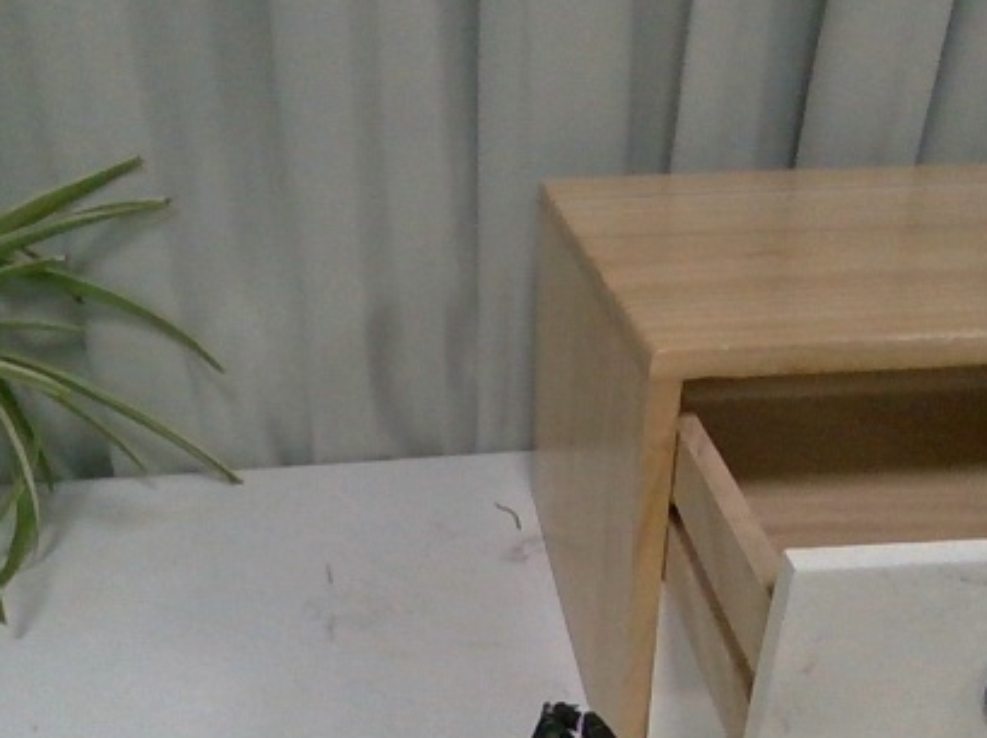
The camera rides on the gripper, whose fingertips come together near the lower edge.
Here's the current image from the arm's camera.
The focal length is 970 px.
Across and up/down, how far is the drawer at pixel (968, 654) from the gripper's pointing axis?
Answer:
13.0 centimeters right, then 9.5 centimeters down
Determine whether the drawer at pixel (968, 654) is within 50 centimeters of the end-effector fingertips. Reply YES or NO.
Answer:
YES
